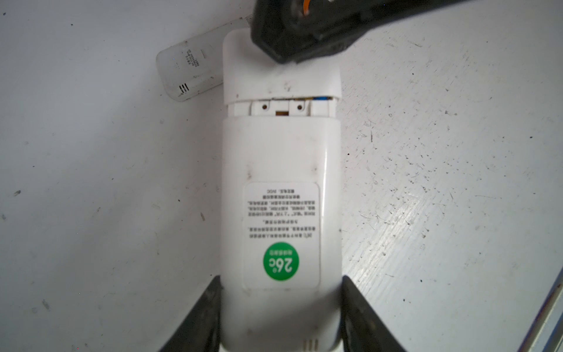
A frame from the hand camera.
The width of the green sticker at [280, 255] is 1.5 cm.
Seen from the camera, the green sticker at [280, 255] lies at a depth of 8.3 cm.
